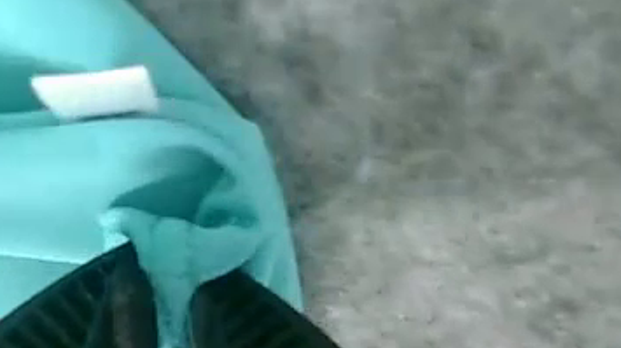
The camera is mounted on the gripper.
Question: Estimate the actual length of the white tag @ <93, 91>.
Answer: 1.8 cm.

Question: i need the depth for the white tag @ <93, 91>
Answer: The depth is 11.6 cm.

